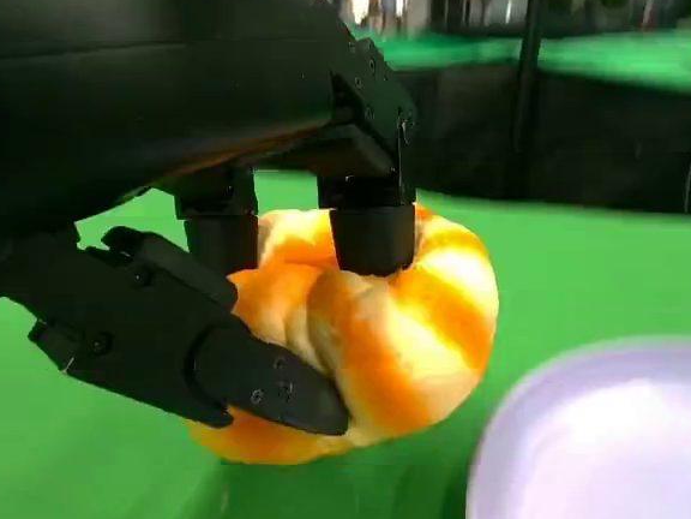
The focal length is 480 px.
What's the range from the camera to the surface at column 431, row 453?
Roughly 18.7 cm.
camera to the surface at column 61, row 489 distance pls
Roughly 18.1 cm.
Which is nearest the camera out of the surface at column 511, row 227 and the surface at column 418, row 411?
The surface at column 418, row 411.
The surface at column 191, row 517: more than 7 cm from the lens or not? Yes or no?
Yes.
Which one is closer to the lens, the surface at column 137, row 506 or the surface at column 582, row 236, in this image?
The surface at column 137, row 506.
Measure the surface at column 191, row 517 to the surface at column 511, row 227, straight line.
Roughly 30.3 cm.
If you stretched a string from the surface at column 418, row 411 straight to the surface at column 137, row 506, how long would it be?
Roughly 11.7 cm.
